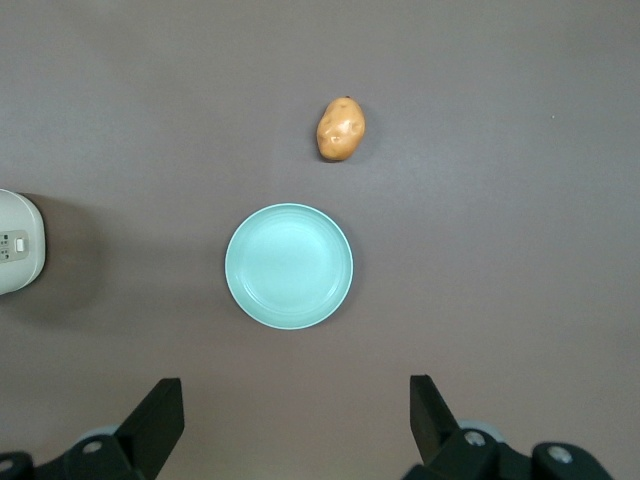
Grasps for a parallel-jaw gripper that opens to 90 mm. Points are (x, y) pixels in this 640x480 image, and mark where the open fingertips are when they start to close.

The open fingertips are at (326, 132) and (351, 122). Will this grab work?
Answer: No

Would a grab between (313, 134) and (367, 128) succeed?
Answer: Yes

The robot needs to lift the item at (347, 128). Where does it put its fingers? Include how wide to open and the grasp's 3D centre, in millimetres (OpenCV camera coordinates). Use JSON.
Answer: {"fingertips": [[315, 118], [366, 144]], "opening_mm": 86, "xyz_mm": [25, -164, 578]}

